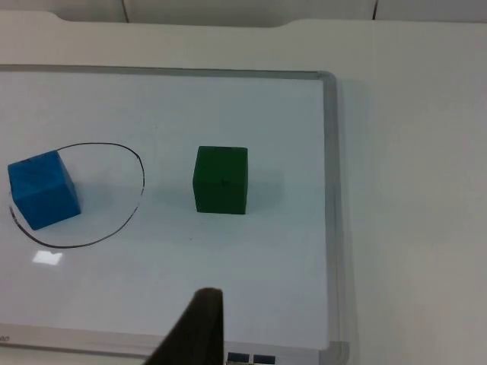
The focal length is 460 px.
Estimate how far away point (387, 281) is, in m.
0.41
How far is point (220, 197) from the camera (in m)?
0.44
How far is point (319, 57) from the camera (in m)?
0.64
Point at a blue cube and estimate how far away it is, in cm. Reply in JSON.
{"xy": [42, 189], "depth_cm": 42.8}
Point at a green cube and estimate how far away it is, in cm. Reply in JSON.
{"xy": [221, 180], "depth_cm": 42.5}
